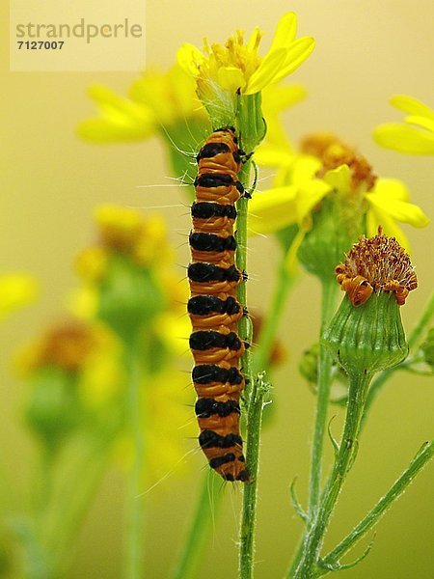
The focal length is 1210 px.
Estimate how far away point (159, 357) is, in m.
0.13
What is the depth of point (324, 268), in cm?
9.9
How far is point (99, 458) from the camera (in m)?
0.12
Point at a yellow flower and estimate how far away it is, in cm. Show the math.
Location: (328, 179)
Edge pixels: (257, 193), (424, 214)
Span in pixels = √((424 - 257)² + (214 - 193)²) = 168 px
Actual span ≈ 1.4 cm
Distance = focal length · actual span / span in pixels = 1210 · 1.4 / 168 = 10.1 cm
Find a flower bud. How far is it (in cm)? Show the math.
Location: (371, 307)
Edge pixels: (362, 372), (381, 232)
Span in pixels = √((381 - 362)² + (372 - 232)²) = 141 px
Actual span ≈ 1.0 cm
Distance = focal length · actual span / span in pixels = 1210 · 1.0 / 141 = 8.6 cm
